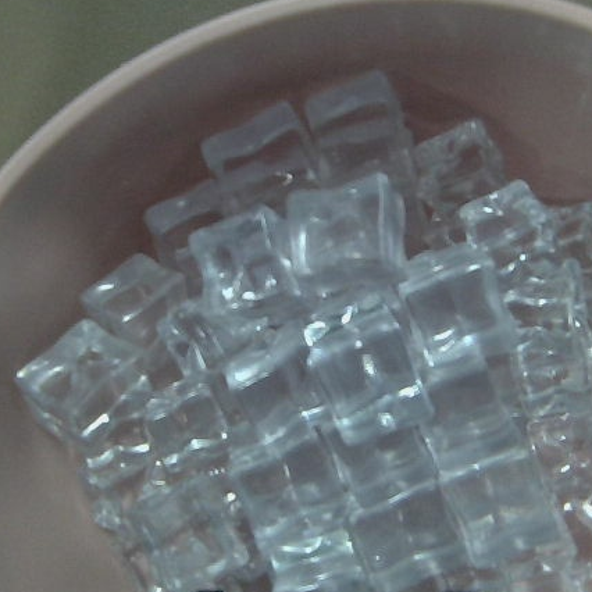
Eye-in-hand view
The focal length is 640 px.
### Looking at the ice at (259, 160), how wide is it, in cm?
2.4cm

